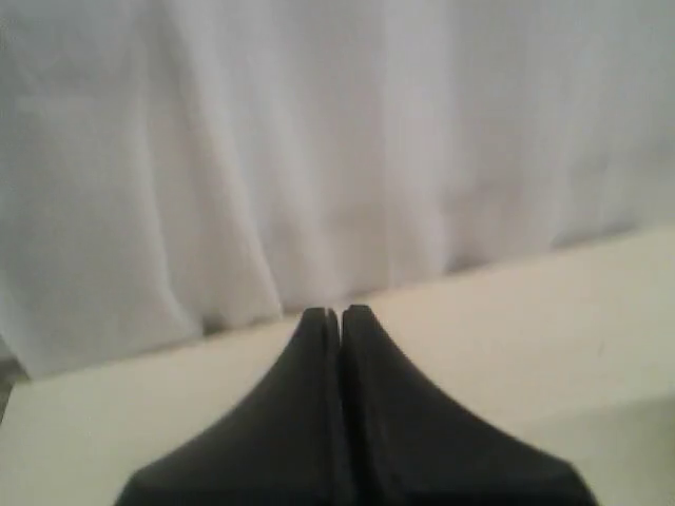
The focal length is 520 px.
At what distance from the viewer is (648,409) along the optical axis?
43.1 cm

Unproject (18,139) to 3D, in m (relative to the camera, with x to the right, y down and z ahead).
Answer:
(-0.239, -0.068, 0.396)

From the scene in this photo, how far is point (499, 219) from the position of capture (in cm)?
56.9

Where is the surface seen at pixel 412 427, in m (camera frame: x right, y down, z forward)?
(0.010, 0.026, 0.067)

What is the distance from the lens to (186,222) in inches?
18.52

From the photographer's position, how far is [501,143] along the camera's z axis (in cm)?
51.1

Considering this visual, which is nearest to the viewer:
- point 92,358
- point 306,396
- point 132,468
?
point 306,396

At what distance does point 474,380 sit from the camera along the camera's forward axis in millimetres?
474

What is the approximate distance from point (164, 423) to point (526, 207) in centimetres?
42.6

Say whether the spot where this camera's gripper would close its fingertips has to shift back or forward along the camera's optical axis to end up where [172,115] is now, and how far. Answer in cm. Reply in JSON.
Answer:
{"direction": "forward", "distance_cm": 29.4}

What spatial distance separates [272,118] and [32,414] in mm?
365

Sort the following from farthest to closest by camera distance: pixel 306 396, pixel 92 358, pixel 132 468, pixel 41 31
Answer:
pixel 92 358 → pixel 132 468 → pixel 41 31 → pixel 306 396

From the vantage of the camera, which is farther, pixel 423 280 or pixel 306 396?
pixel 423 280

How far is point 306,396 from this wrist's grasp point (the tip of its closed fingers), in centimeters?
4.3

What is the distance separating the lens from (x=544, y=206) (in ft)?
1.876

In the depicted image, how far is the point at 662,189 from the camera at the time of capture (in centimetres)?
59.7

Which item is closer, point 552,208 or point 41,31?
point 41,31

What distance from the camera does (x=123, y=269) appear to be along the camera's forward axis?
48.3 cm

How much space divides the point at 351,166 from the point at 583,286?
0.958ft

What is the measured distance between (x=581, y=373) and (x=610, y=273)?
6.26 inches

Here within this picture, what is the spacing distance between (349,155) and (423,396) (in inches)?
16.23

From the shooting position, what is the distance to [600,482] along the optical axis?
38.4cm

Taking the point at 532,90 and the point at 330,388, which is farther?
the point at 532,90

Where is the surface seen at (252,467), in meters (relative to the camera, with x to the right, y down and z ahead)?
(-0.009, 0.026, 0.057)

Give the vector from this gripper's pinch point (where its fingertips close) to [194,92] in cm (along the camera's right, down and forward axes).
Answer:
(-11.1, -13.9, 28.6)

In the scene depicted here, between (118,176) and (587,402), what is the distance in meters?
0.436

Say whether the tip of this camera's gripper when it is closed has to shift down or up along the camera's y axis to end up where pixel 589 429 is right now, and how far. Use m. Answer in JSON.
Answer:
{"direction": "down", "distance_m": 0.129}
